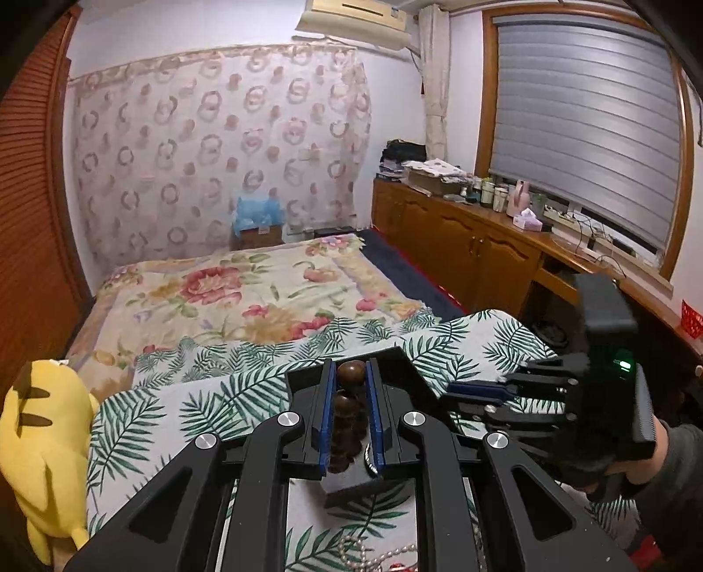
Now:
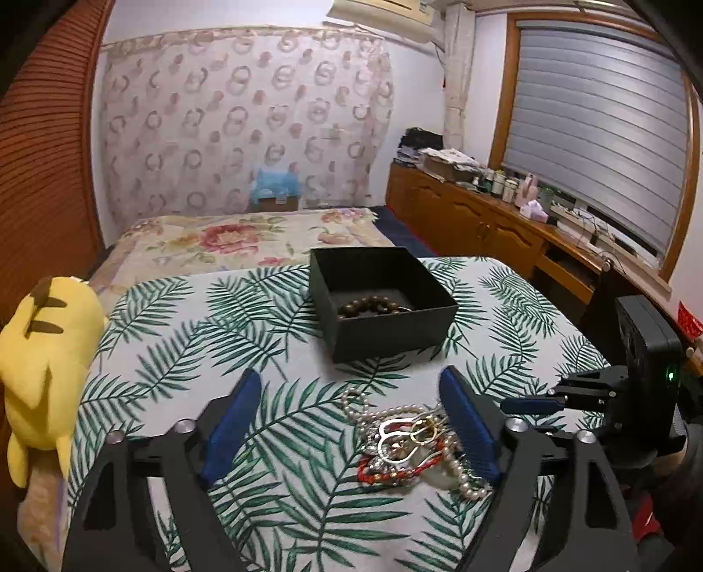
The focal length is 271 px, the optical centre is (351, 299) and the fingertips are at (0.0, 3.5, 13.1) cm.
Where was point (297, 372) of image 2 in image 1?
[290, 521]
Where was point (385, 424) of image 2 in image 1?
[385, 566]
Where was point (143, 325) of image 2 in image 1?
[123, 457]
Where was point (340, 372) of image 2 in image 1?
[334, 517]
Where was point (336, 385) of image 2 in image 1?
[331, 533]
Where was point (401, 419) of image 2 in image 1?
[400, 564]
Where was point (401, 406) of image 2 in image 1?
[400, 547]
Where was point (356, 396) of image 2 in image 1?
[352, 542]
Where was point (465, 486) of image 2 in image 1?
out of view
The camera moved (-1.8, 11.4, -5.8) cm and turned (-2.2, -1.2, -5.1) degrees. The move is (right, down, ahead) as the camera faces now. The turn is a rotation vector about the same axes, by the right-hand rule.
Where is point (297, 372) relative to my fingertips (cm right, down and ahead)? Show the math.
Same point in image 1: (290, 521)
Lens distortion: too large to triangulate
Depth by eye ≈ 23.8 cm
Right of the camera ≈ -4.9 cm
Down from the camera ≈ 6.6 cm
From the fingertips = (right, down, depth) - fingertips = (-4.9, 6.6, 23.8) - (0.0, 3.5, 13.1) = (-4.9, 3.1, 10.7) cm
Would closing now pinch that exact spot? no
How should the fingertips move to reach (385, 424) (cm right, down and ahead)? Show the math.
Same point in image 1: (385, 566)
Lens distortion: too large to triangulate
Depth by eye ≈ 19.6 cm
Right of the camera ≈ 2.7 cm
Down from the camera ≈ 9.8 cm
From the fingertips = (right, down, depth) - fingertips = (2.7, 9.8, 19.6) - (0.0, 3.5, 13.1) = (2.7, 6.3, 6.5) cm
Would closing now pinch that exact spot? no
